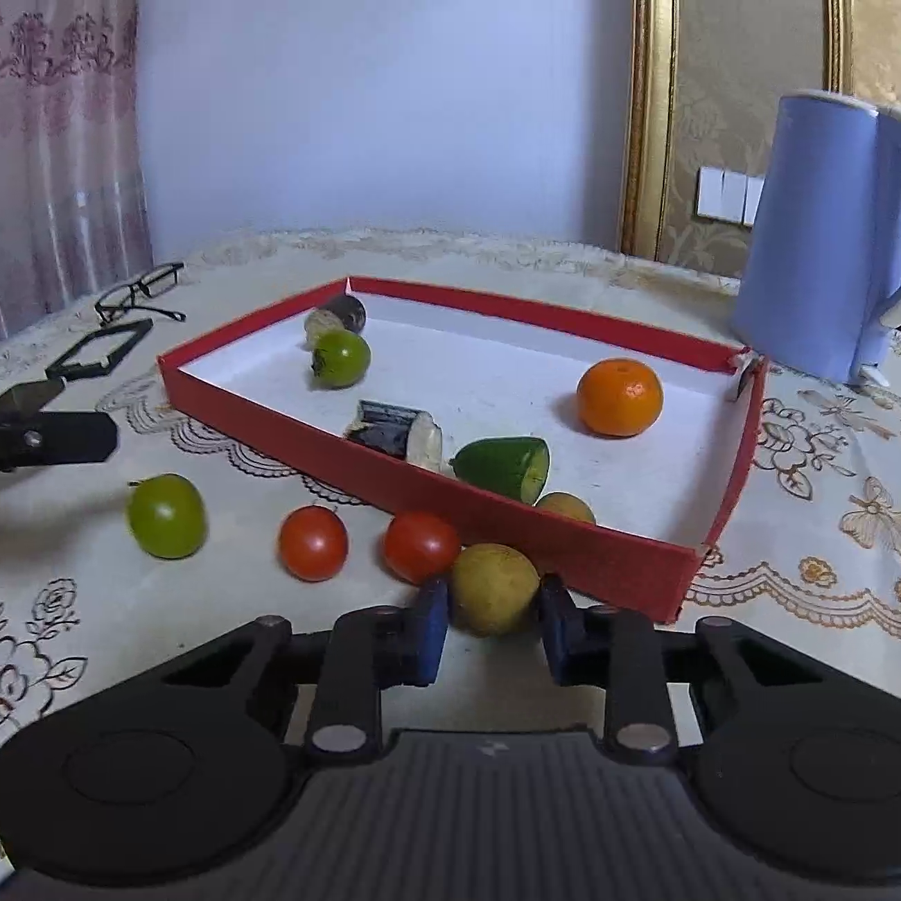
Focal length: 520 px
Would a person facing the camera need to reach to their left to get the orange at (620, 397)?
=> Yes
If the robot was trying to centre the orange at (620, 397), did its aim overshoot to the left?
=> Yes
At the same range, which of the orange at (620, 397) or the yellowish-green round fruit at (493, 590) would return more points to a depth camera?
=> The orange
